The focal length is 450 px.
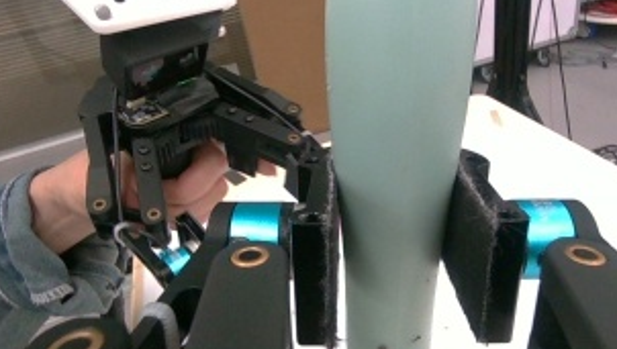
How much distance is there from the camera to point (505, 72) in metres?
1.384

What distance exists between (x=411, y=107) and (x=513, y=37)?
56.97 inches

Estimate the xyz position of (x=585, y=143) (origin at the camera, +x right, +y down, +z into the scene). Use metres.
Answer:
(1.076, -0.119, 1.638)

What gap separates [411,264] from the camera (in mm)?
95

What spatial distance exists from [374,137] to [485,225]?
2.5 centimetres

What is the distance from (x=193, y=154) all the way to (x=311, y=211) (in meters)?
0.198

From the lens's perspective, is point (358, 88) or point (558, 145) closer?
point (358, 88)

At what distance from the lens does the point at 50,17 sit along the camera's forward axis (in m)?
2.305

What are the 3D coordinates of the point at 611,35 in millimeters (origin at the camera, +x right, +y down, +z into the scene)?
(1745, -800, 2395)

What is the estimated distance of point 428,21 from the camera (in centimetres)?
6.9

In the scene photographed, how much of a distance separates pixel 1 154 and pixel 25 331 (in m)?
2.696

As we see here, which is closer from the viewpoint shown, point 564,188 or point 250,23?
point 564,188

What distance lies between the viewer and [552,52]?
7.638 feet

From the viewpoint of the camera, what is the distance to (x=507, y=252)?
0.073m

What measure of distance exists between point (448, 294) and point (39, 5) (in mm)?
2541

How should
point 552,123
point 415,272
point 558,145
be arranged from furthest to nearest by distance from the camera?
point 552,123
point 558,145
point 415,272

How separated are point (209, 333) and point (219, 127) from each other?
18.8 cm

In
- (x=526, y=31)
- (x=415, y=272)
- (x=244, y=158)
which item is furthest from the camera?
(x=526, y=31)

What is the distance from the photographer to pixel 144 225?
19.1 cm

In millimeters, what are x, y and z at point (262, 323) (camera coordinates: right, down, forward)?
(-6, 18, 56)

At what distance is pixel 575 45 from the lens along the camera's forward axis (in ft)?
7.843

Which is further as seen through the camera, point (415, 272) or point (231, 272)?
point (415, 272)

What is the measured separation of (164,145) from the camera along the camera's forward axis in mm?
224
